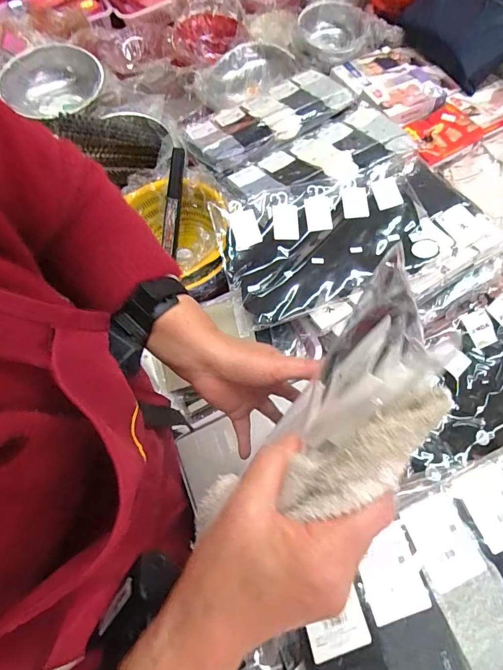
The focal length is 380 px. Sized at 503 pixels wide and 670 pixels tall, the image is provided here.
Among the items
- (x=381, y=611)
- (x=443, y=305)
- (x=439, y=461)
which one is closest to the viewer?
(x=381, y=611)

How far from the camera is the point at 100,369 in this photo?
0.827 feet

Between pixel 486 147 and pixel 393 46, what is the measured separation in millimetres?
429

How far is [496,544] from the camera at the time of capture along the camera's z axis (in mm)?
460

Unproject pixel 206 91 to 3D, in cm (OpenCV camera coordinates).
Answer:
(-12.3, -70.4, 107.6)

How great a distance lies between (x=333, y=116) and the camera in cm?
86.9

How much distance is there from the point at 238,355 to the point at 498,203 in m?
0.899

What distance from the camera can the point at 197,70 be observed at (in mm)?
1084

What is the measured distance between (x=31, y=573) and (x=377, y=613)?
0.402 metres

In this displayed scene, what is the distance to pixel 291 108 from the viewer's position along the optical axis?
2.870 feet

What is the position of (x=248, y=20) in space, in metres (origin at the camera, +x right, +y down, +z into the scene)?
(-0.004, -1.051, 1.211)

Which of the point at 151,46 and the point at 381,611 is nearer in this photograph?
the point at 381,611

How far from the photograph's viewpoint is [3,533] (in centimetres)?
20.7

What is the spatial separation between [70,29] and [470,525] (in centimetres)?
166.9

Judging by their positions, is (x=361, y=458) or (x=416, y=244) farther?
(x=416, y=244)

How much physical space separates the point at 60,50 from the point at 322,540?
138.7 cm

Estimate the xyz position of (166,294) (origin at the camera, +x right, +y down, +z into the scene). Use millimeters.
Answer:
(-72, -39, 352)

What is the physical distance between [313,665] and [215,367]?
38.1cm

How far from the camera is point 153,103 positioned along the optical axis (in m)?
0.995

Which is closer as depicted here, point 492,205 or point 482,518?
point 482,518

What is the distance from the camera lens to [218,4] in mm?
1189

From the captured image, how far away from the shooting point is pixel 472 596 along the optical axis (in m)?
0.445

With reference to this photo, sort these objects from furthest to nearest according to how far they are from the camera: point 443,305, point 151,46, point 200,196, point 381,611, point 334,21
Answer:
point 151,46 → point 334,21 → point 200,196 → point 443,305 → point 381,611
